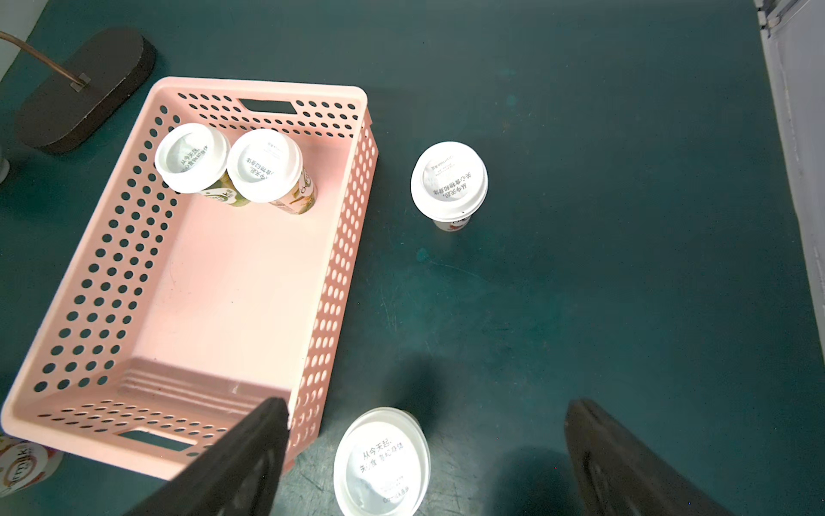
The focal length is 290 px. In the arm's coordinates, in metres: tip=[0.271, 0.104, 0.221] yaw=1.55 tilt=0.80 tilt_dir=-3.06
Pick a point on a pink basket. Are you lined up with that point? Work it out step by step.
Pink basket: at (231, 286)
Where the gripper would land if lowered vertically: (440, 378)
Error right in the image ≈ -0.247 m
Error up in the image ≈ 0.090 m
Image right, in the arm's axes = (cos(yaw), sin(yaw)) = (cos(1.55), sin(1.55)) = (0.021, 1.000)
Image up, in the arm's axes = (-sin(yaw), cos(yaw)) = (-1.000, 0.021)
Move = error right × image right + error up × image up = -0.247 × (0.021, 1.000) + 0.090 × (-1.000, 0.021) = (-0.095, -0.245) m
New position = tip + move = (0.271, 0.104) + (-0.095, -0.245) = (0.176, -0.141) m
Length of the move = √((-0.095)² + (-0.245)²) = 0.263 m
Lined up (within 0.02 m)? 0.263 ≥ 0.02, so no
